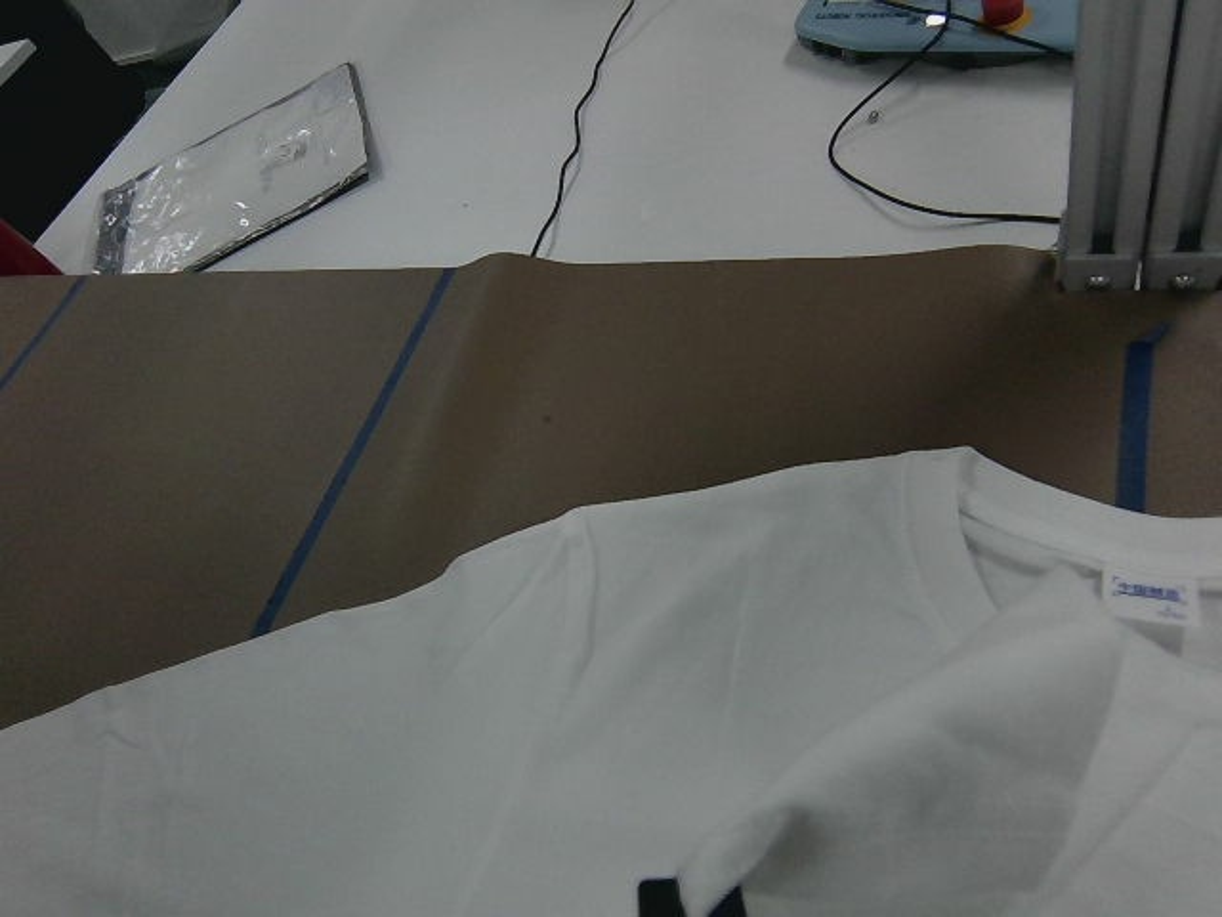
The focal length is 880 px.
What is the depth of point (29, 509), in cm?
60.6
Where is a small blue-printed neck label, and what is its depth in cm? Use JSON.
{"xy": [1135, 597], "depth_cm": 32.7}
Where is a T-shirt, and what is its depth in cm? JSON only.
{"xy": [846, 686], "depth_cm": 34.6}
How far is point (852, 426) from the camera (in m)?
0.413
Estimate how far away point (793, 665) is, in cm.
35.8
